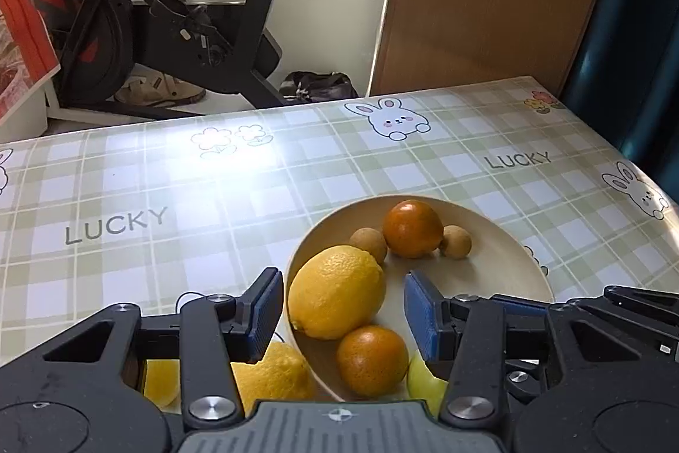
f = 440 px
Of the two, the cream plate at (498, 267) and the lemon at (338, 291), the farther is the cream plate.
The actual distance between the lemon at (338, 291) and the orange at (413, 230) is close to 9.1 cm.
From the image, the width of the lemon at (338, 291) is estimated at 6.2 cm.
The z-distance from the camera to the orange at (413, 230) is 31.4 cm.
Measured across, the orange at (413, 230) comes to 4.3 cm.
